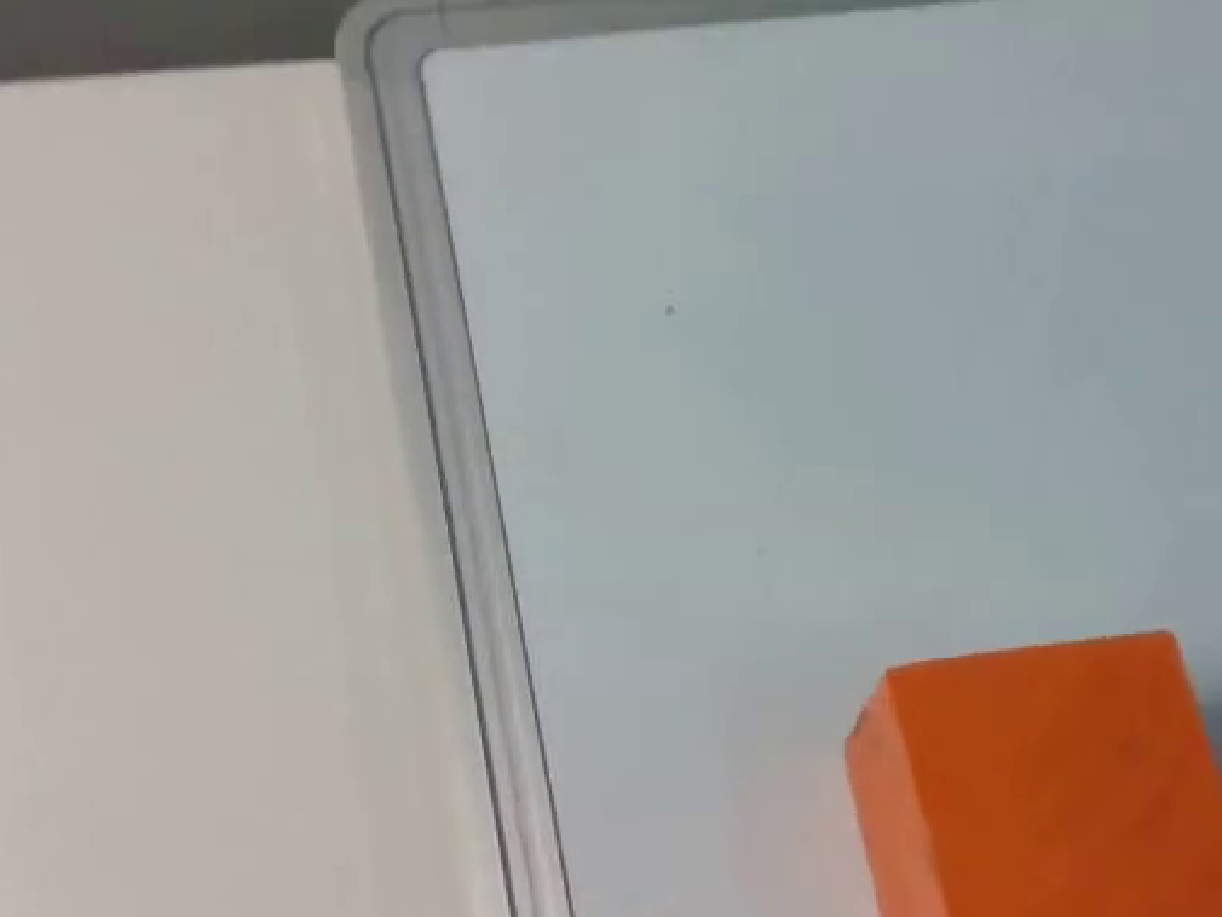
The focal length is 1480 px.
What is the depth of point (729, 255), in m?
0.33
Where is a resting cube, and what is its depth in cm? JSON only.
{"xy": [1044, 804], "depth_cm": 23.4}
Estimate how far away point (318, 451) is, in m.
0.30
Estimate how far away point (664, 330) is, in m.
0.32
